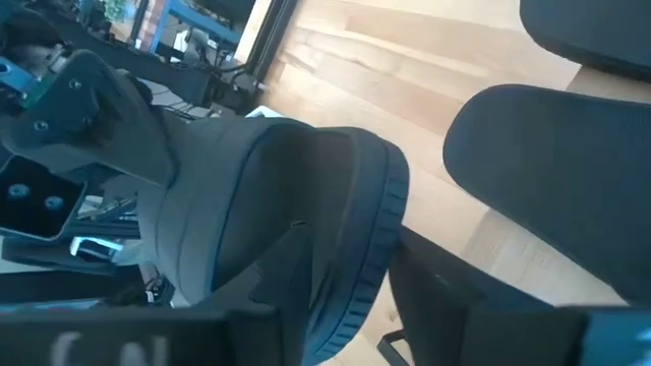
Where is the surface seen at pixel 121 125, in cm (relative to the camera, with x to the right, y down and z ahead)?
(-9.9, -2.7, 16.1)

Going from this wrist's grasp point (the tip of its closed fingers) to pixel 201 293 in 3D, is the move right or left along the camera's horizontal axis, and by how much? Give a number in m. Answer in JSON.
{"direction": "left", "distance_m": 0.058}

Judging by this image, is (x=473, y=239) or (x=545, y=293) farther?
(x=473, y=239)

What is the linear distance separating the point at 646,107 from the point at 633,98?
28mm

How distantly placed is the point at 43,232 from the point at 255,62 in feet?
2.094

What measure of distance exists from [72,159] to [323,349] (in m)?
0.157

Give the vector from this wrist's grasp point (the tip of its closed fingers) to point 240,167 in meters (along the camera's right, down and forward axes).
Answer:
(-0.043, -0.024, 0.021)

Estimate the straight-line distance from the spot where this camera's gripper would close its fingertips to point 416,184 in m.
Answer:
0.344

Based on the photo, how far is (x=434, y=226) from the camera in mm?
406

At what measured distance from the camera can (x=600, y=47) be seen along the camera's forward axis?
0.167 m

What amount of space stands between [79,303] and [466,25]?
9.635ft

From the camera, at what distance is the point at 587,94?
0.192 meters

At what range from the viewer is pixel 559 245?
0.542 ft

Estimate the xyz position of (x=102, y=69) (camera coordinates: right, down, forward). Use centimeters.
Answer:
(-11.3, -5.7, 16.7)

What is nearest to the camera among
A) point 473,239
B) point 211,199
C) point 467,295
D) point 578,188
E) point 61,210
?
point 467,295

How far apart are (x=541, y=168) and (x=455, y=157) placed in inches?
1.96

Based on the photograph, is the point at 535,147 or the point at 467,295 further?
the point at 535,147

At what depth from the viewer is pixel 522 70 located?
1.186 ft

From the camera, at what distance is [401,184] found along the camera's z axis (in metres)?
0.104

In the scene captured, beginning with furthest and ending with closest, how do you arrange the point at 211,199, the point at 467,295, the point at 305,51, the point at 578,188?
1. the point at 305,51
2. the point at 578,188
3. the point at 211,199
4. the point at 467,295

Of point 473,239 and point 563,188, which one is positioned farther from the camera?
point 473,239

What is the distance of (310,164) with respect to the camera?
0.430 feet

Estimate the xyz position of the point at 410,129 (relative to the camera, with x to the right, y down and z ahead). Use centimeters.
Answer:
(11.9, -7.1, 45.4)

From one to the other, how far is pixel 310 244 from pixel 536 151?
6.16 inches

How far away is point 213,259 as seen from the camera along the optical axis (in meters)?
0.128

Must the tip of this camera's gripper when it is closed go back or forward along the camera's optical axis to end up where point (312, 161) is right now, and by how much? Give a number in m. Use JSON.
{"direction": "forward", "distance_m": 0.021}

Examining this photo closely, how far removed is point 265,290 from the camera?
61 mm
